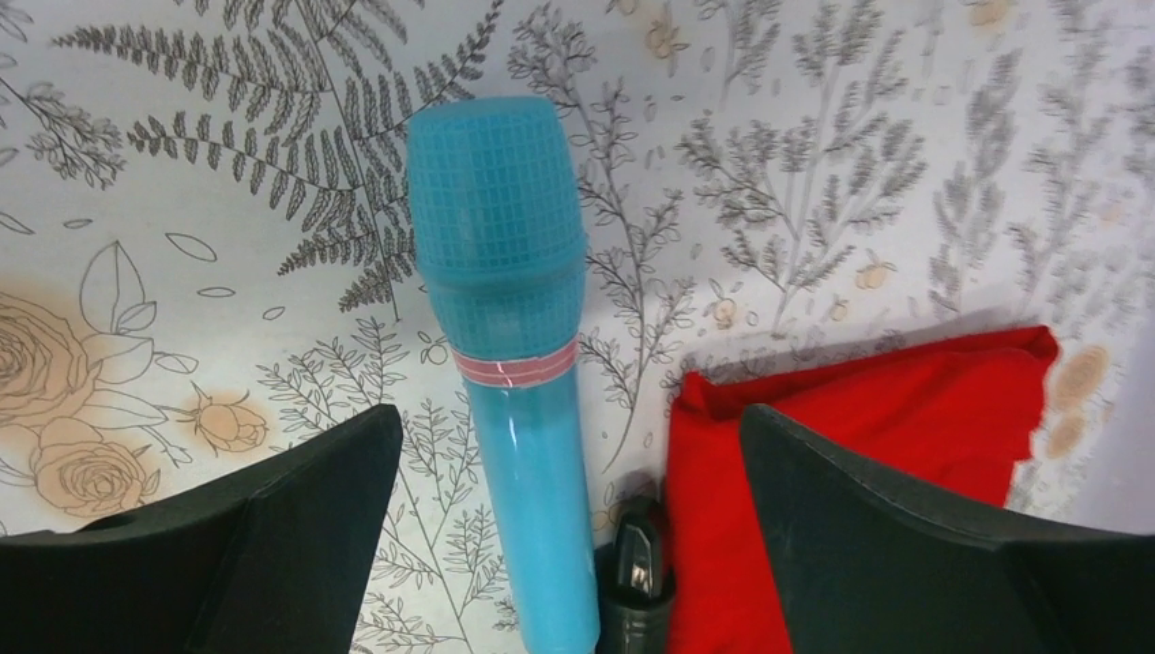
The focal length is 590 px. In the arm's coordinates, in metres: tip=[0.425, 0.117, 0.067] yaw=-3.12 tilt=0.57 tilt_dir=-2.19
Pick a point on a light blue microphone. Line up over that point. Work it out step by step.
Light blue microphone: at (499, 235)
Spot straight below the gripper: (554, 382)
Offset right in the picture ≈ -0.015 m
Offset up in the picture ≈ 0.044 m
Picture right, in the arm's axes = (cos(yaw), sin(yaw)) = (cos(-3.12), sin(-3.12)) = (-1.000, -0.022)
Picture up, in the arm's axes = (-sin(yaw), cos(yaw)) = (0.022, -1.000)
Move = offset right × picture right + offset up × picture up = -0.015 × (-1.000, -0.022) + 0.044 × (0.022, -1.000) = (0.016, -0.044) m
New position = tip + move = (0.425, 0.117) + (0.016, -0.044) = (0.441, 0.073) m
Length of the move = √(0.016² + (-0.044)²) = 0.047 m
Already lined up (within 0.02 m)? 0.047 ≥ 0.02, so no
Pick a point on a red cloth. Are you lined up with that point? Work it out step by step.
Red cloth: at (932, 408)
Spot straight below the gripper: (554, 382)
Offset right in the picture ≈ 0.166 m
Offset up in the picture ≈ -0.050 m
Picture right, in the arm's axes = (cos(yaw), sin(yaw)) = (cos(-3.12), sin(-3.12)) = (-1.000, -0.022)
Picture up, in the arm's axes = (-sin(yaw), cos(yaw)) = (0.022, -1.000)
Move = offset right × picture right + offset up × picture up = 0.166 × (-1.000, -0.022) + (-0.050) × (0.022, -1.000) = (-0.167, 0.046) m
New position = tip + move = (0.425, 0.117) + (-0.167, 0.046) = (0.258, 0.163) m
Length of the move = √((-0.167)² + 0.046²) = 0.173 m
Lined up (within 0.02 m)? 0.173 ≥ 0.02, so no
